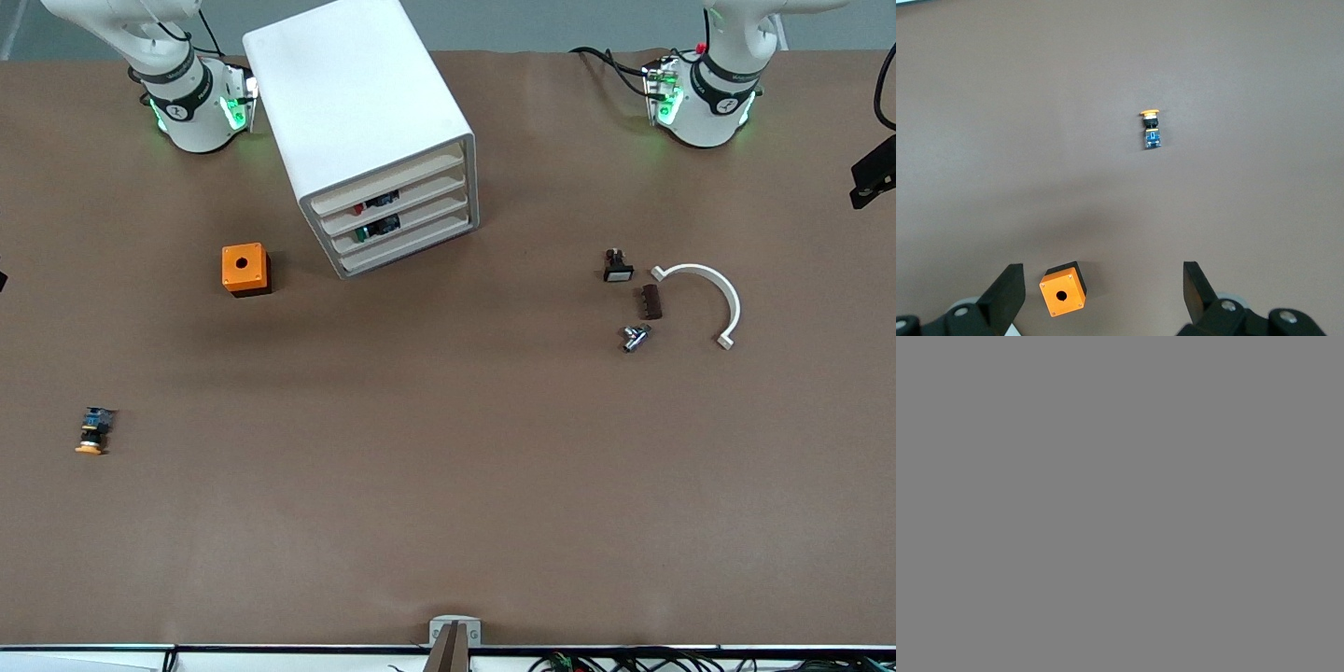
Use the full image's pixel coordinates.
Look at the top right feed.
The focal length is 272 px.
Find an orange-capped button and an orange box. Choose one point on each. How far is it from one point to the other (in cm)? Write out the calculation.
Orange-capped button: at (1150, 130), depth ~ 54.7 cm
Orange box: at (1063, 289), depth ~ 55.2 cm
Gap across the image ~ 37.0 cm
Depth gap = 55.2 - 54.7 = 0.5 cm
Distance = sqrt(gap across the image**2 + depth gap**2) = sqrt(37.0**2 + 0.5**2) = 37.0 cm
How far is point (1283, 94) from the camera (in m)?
0.57
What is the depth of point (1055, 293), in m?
0.55
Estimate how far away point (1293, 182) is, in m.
0.59
